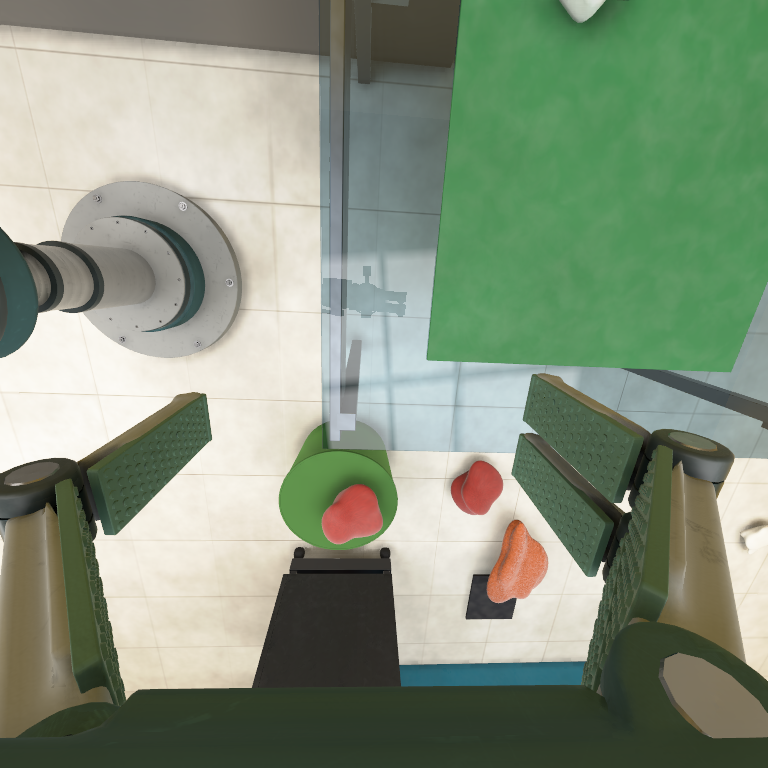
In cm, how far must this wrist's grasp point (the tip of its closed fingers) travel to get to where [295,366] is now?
114.6

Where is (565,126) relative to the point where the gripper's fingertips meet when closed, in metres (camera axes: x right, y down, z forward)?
(0.250, -0.363, 0.263)

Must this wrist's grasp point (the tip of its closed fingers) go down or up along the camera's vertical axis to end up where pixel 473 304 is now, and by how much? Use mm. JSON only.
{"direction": "up", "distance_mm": 143}

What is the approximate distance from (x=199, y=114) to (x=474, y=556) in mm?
2045

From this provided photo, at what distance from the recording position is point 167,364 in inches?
48.86

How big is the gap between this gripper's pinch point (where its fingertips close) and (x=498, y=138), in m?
0.465

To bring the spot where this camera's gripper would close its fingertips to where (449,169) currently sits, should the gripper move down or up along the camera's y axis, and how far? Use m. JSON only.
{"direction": "up", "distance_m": 0.312}

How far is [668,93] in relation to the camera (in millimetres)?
432

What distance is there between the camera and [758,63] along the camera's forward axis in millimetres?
426

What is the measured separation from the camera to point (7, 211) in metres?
1.058

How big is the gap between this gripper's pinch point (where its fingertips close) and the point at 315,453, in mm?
951

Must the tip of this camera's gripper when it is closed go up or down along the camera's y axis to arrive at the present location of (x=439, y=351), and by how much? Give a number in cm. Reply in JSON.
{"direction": "up", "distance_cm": 7.2}

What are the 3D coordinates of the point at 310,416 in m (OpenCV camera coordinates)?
(-0.299, 0.132, 1.337)

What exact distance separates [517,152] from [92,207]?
4.130ft

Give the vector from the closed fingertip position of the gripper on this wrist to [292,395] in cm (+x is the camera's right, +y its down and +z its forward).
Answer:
(-35.5, 2.6, 113.0)

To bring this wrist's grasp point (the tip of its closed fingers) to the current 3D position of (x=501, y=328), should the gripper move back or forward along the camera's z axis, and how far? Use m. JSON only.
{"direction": "forward", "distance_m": 0.346}

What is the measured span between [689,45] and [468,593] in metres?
1.978

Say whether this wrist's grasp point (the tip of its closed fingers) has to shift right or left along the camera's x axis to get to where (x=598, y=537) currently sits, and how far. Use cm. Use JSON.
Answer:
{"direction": "right", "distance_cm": 8.6}

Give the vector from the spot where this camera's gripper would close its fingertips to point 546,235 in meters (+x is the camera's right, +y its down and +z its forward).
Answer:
(0.245, -0.237, 0.306)

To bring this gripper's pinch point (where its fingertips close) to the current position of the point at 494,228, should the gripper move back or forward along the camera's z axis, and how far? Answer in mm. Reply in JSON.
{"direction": "forward", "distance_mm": 299}
